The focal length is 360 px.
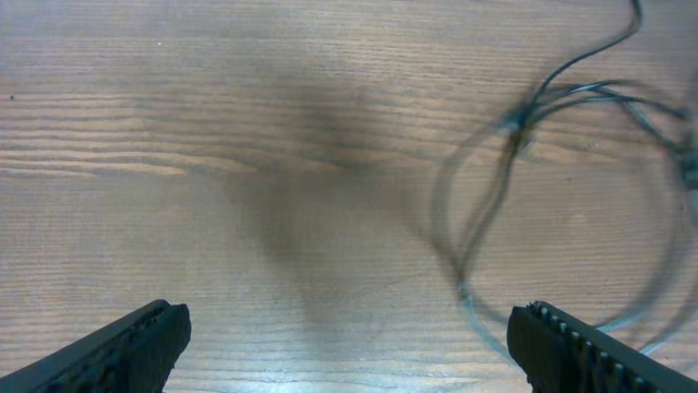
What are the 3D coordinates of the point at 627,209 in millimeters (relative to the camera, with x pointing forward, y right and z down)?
(328, 258, 11)

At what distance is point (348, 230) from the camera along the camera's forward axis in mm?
301

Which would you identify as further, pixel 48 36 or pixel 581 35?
pixel 581 35

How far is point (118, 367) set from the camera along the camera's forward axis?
6.6cm

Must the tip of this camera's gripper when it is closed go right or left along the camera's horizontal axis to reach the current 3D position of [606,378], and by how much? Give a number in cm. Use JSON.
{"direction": "right", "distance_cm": 4.6}

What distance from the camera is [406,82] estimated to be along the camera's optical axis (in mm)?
348

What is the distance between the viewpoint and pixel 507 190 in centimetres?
32.3

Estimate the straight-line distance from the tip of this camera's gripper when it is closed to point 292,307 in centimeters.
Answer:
19.8

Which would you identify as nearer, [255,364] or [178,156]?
[255,364]

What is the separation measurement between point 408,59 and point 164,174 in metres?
0.254

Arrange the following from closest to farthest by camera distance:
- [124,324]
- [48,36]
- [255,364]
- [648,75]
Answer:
[124,324]
[255,364]
[48,36]
[648,75]

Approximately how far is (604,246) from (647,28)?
266 millimetres

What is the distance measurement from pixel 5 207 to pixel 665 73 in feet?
2.101

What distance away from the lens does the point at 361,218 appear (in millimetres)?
305

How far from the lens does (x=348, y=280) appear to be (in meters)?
0.290

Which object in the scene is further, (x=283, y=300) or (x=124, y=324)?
(x=283, y=300)

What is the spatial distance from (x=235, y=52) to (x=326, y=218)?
18.7 centimetres

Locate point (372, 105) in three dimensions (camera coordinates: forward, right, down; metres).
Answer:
(0.337, 0.020, -0.087)

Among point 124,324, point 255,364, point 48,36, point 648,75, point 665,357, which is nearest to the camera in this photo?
point 124,324

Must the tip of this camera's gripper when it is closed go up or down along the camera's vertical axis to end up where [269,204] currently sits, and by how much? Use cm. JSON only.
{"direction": "up", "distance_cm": 2.7}

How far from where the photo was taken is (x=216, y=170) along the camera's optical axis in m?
0.307

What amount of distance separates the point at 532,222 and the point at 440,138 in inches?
4.43

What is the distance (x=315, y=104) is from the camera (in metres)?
0.333

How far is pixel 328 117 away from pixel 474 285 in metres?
0.196

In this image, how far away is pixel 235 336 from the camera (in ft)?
0.889

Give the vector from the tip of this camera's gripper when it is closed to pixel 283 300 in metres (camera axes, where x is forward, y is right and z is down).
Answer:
(0.186, -0.053, 0.049)

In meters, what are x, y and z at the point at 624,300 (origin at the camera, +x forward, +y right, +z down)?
(0.303, 0.236, 0.089)
